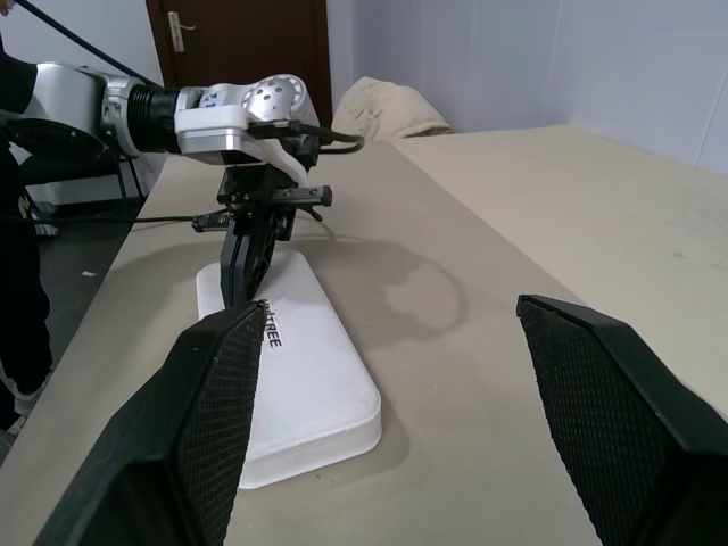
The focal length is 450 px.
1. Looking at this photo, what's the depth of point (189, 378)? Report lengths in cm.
6.6 centimetres
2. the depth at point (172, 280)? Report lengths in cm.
39.0 centimetres
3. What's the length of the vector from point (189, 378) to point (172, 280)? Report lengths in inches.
13.9 inches
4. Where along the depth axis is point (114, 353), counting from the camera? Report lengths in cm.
31.1 centimetres
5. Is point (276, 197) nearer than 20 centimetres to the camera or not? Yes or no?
No
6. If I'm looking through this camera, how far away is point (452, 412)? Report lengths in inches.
10.2 inches
